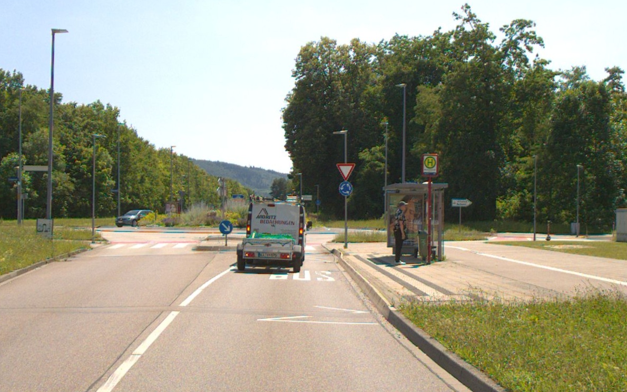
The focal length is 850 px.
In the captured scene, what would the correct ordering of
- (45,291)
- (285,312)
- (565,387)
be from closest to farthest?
1. (565,387)
2. (285,312)
3. (45,291)

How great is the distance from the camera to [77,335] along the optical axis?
10.7 m

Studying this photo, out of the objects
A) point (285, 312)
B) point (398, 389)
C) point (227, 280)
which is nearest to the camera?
point (398, 389)

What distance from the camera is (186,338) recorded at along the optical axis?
34.6ft

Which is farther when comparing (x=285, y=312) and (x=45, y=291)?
(x=45, y=291)

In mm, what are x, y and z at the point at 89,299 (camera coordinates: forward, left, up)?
(15954, 4237, -1856)

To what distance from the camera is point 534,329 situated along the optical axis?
34.7 ft

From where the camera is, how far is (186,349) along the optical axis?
977cm

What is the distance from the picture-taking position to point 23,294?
17.0 m

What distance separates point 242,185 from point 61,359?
71.0 meters

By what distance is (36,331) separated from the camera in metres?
11.3

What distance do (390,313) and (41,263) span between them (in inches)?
681

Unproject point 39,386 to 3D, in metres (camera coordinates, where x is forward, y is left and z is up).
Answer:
(7.51, 2.45, -1.63)

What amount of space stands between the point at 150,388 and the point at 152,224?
54887 millimetres

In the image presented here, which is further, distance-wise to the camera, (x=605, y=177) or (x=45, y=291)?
(x=605, y=177)

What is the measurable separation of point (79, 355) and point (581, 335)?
231 inches

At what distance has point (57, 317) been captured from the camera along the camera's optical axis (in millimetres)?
12790

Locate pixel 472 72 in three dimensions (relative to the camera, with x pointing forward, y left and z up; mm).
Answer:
(79243, -14681, 10797)

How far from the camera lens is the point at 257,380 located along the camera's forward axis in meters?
7.95

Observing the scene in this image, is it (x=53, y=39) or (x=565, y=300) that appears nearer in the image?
(x=565, y=300)

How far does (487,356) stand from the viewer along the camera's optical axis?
825 cm

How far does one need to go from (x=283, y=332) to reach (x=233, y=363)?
267cm

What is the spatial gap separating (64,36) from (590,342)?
1158 inches
